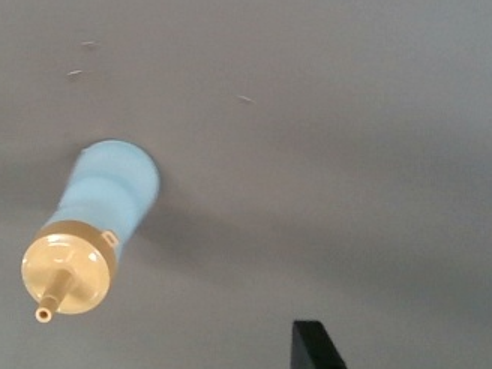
- From the wrist camera view, how far is the bottle @ (x=101, y=209) from the fingertips?
- 20.8 cm.
